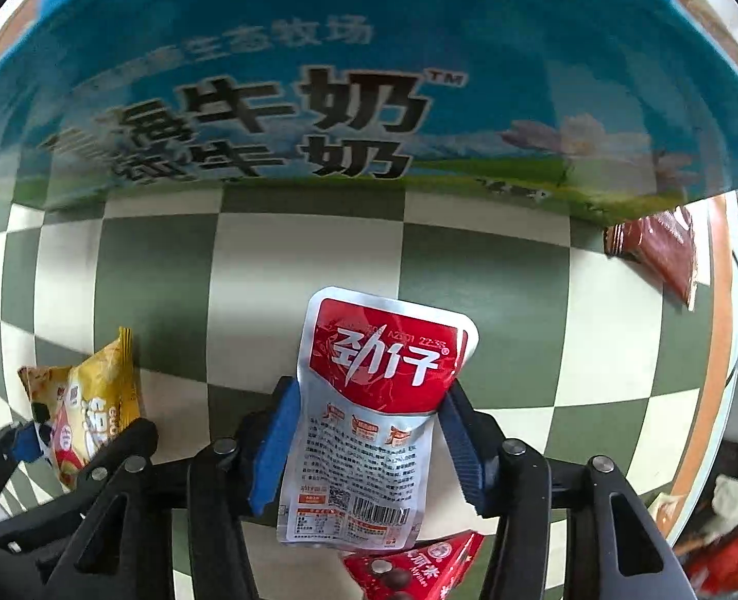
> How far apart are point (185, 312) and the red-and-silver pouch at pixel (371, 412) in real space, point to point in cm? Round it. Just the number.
7
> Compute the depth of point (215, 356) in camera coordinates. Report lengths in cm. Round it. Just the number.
10
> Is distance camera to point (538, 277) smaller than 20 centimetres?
yes
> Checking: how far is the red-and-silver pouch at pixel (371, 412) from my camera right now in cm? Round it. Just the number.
9
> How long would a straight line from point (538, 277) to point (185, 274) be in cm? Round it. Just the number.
12
